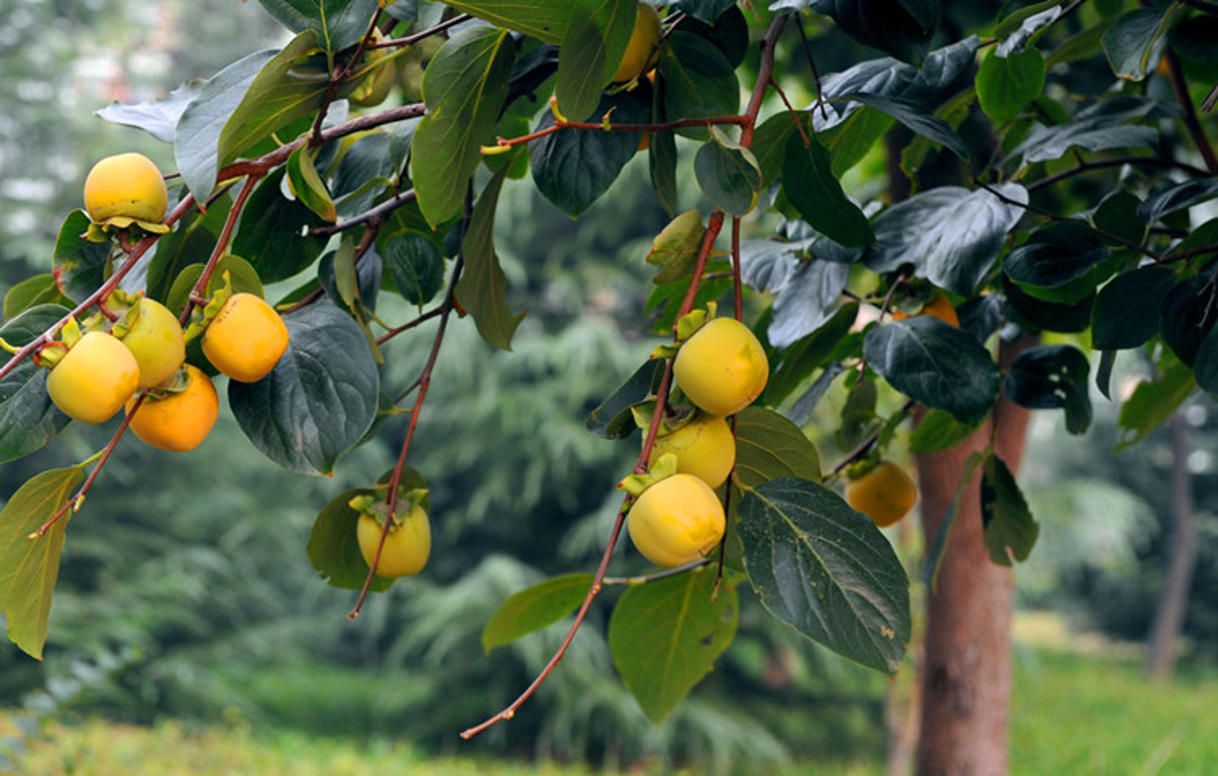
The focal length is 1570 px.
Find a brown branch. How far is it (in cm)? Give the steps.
Pixel: (661, 401)
Edges: (510, 718), (783, 17)
Apparent span = √((783 - 510)² + (718 - 17)²) = 752 px
True span ≈ 43.0 cm
Depth = focal length × true span / apparent span = 1570 × 43.0 / 752 = 89.8 cm
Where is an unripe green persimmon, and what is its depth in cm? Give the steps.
Pixel: (721, 367)
Edges: (715, 414), (729, 319)
Apparent span = √((729 - 715)² + (414 - 319)²) = 96 px
True span ≈ 5.2 cm
Depth = focal length × true span / apparent span = 1570 × 5.2 / 96 = 85.0 cm
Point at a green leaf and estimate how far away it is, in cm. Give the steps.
Pixel: (458, 117)
Edges: (427, 221), (486, 28)
Apparent span = √((486 - 427)² + (221 - 28)²) = 202 px
True span ≈ 12.2 cm
Depth = focal length × true span / apparent span = 1570 × 12.2 / 202 = 94.8 cm
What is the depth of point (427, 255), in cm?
114.7
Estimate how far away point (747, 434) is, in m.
0.941
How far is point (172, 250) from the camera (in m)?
1.009
